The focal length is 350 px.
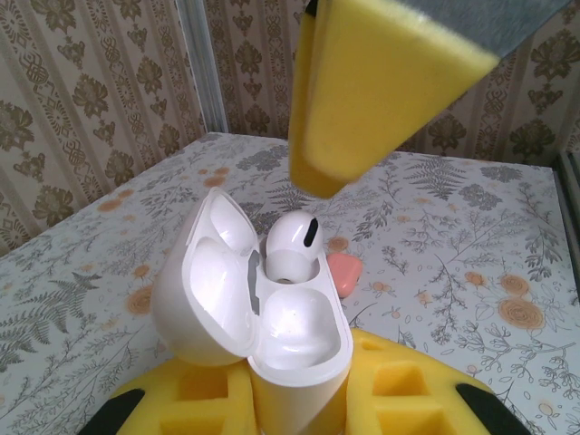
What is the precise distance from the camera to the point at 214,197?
0.311ft

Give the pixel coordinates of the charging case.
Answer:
(299, 335)

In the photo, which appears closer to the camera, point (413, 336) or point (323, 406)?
point (323, 406)

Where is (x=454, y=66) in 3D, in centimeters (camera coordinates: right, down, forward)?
(3.0, -2.8, 6.4)

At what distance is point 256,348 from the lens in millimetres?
66

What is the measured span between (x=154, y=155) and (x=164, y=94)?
13.1 centimetres

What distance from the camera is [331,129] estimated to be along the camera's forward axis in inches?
3.04

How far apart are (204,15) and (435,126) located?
538 millimetres

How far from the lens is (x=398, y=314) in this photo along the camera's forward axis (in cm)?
35.9

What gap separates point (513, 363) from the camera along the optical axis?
30.4 cm

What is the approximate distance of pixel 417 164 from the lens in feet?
2.046

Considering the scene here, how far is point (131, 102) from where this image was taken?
67.8 cm

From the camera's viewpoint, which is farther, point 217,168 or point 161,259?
point 217,168

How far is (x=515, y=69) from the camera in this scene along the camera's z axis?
1.888 ft

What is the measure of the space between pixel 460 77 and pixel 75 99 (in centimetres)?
66.9

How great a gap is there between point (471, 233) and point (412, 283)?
0.127m

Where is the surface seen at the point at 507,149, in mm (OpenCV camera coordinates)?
(397, -126, 647)
